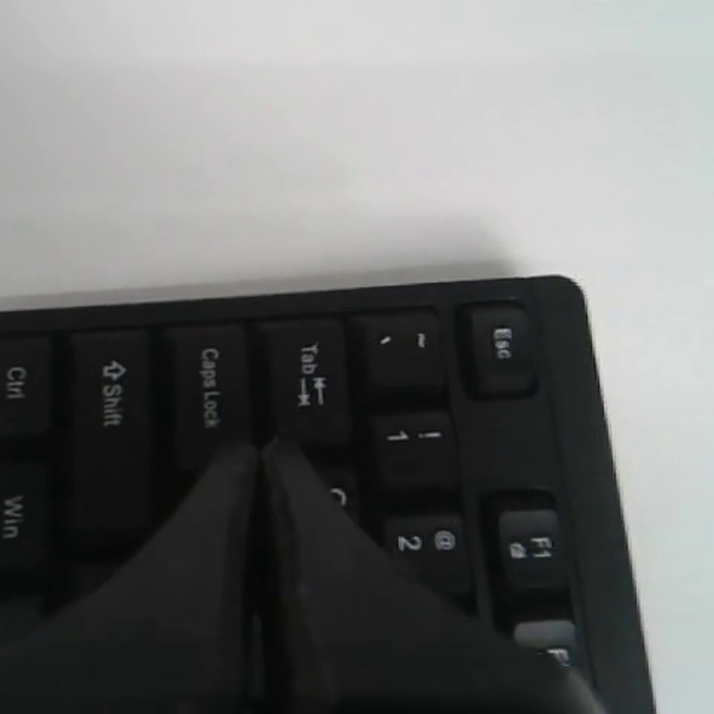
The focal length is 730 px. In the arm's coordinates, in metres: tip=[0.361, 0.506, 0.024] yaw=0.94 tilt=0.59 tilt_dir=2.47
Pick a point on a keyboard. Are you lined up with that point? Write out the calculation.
Keyboard: pixel (52, 432)
Going straight down, the gripper lands at: (248, 525)
Gap right in the image ≈ -0.038 m
Gap up in the image ≈ 0.017 m
Image right, in the arm's axes = (cos(yaw), sin(yaw)) = (cos(0.94), sin(0.94)) = (0.590, 0.808)
Image up, in the arm's axes = (-sin(yaw), cos(yaw)) = (-0.808, 0.590)
Move = gap right · image right + gap up · image up = -0.038 · (0.590, 0.808) + 0.017 · (-0.808, 0.590) = (-0.036, -0.021) m
New position = tip + move = (0.361, 0.506) + (-0.036, -0.021) = (0.325, 0.485) m
Distance to move = √((-0.036)² + (-0.021)²) = 0.042 m
Lined up (within 0.02 m)? 0.042 ≥ 0.02, so no
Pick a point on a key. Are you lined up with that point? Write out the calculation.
Key: pixel (9, 371)
Going straight down, the gripper lands at: (248, 525)
Gap right in the image ≈ -0.048 m
Gap up in the image ≈ 0.028 m
Image right, in the arm's axes = (cos(yaw), sin(yaw)) = (cos(0.94), sin(0.94)) = (0.590, 0.808)
Image up, in the arm's axes = (-sin(yaw), cos(yaw)) = (-0.808, 0.590)
Move = gap right · image right + gap up · image up = -0.048 · (0.590, 0.808) + 0.028 · (-0.808, 0.590) = (-0.051, -0.022) m
New position = tip + move = (0.361, 0.506) + (-0.051, -0.022) = (0.310, 0.484) m
Distance to move = √((-0.051)² + (-0.022)²) = 0.056 m
Lined up (within 0.02 m)? 0.056 ≥ 0.02, so no
